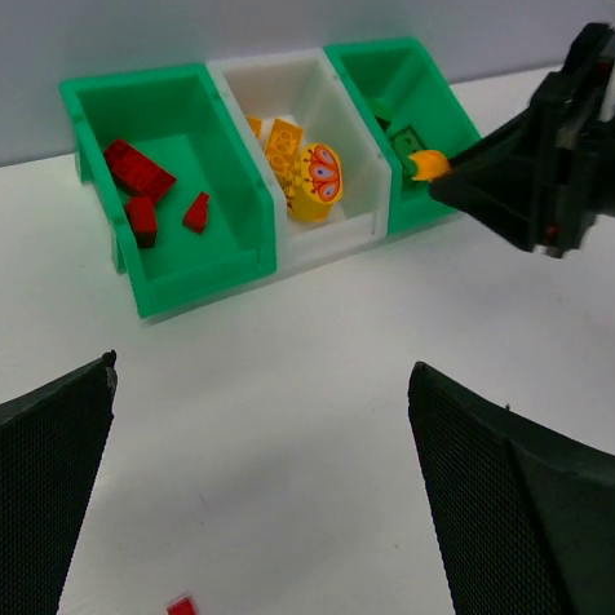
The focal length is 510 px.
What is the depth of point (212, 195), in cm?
46.8
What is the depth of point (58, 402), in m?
0.112
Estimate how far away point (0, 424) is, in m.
0.093
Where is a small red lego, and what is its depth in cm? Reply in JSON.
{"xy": [197, 215], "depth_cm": 44.2}
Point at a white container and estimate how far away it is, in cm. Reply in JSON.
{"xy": [297, 88], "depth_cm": 49.5}
